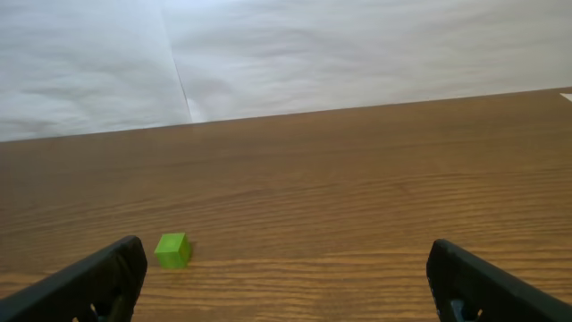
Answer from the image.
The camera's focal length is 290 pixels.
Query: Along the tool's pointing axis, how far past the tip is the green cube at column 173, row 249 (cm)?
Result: 15.7 cm.
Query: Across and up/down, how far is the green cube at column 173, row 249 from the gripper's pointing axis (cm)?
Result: Left 12.2 cm and down 15.6 cm.
